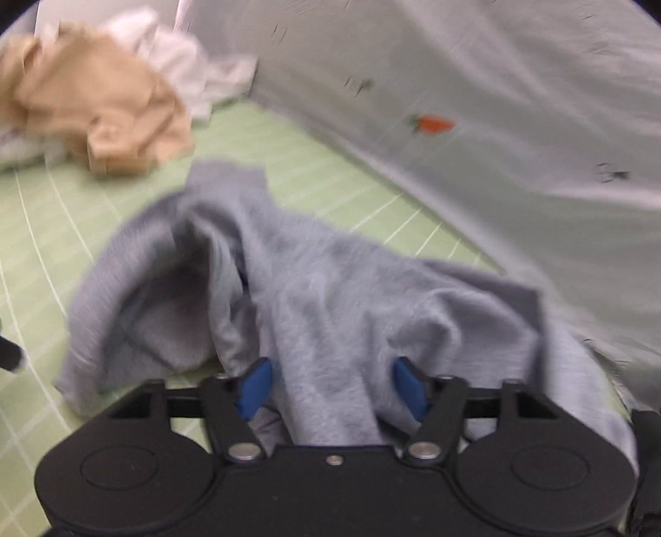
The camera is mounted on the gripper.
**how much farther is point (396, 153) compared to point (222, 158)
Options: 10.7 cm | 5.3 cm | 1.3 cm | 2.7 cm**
10.7 cm

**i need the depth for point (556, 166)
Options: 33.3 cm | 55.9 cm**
33.3 cm

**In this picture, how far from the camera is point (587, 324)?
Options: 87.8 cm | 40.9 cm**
40.9 cm

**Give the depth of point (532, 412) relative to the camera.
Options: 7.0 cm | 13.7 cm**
7.0 cm

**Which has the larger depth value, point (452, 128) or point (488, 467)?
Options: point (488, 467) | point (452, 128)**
point (452, 128)

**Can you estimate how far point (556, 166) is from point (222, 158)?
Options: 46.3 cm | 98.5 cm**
46.3 cm

